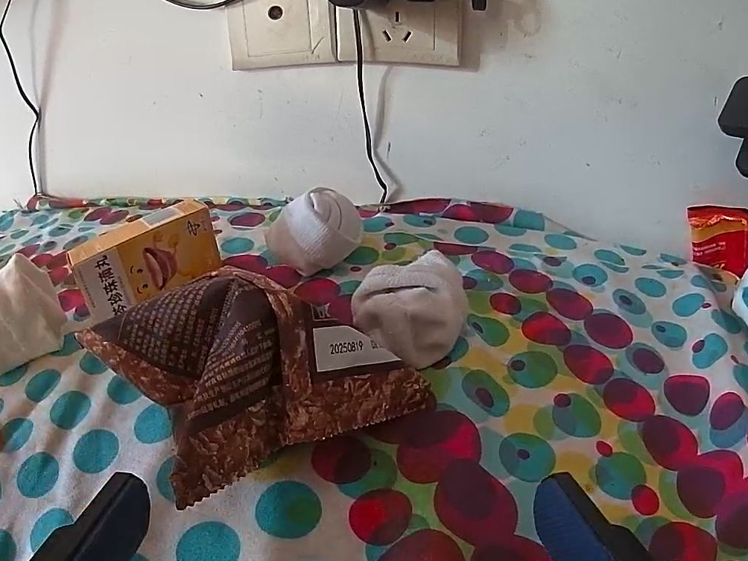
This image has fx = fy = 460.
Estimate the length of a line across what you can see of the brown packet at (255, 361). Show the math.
True span ≈ 6.7 cm
Opposite edges: (217, 269), (290, 446)
Span in the image = √((290 - 217)² + (446 - 269)²) = 191 px
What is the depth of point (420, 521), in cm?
14.6
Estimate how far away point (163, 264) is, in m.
0.24
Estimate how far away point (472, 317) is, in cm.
23.6
